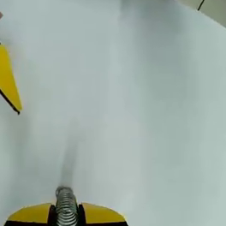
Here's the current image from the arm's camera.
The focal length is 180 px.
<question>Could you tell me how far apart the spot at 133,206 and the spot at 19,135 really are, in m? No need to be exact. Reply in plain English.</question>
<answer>The spot at 133,206 and the spot at 19,135 are 0.14 meters apart.</answer>
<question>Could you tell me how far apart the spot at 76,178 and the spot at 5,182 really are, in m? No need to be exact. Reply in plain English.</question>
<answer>The spot at 76,178 and the spot at 5,182 are 0.07 meters apart.</answer>
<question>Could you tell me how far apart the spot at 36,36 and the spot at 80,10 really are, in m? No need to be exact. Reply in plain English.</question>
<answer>The spot at 36,36 and the spot at 80,10 are 0.08 meters apart.</answer>
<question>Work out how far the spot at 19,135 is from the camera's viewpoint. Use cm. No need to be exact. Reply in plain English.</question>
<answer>The spot at 19,135 appears at a camera distance of 16 centimeters.</answer>
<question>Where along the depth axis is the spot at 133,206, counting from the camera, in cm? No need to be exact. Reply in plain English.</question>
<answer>The z-distance from the camera to the spot at 133,206 is 18 centimeters.</answer>
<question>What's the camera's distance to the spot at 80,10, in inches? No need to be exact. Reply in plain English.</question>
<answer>From where the picture was taken, the spot at 80,10 is about 9 inches away.</answer>
